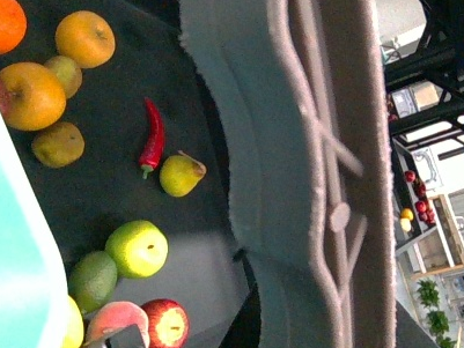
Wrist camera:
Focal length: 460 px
the green apple_width - 7.6 cm
the green apple compared to the red chilli, nearer - the green apple
